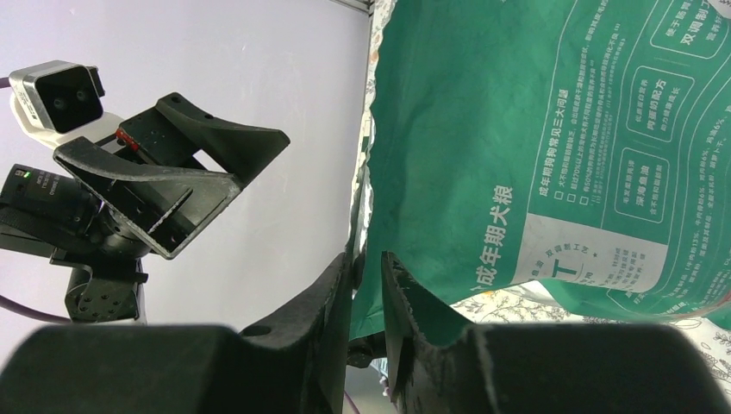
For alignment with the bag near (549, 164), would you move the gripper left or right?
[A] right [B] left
A
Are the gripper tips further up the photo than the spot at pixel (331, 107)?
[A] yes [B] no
B
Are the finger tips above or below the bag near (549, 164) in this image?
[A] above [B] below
B
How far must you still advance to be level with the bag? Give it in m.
0.02 m
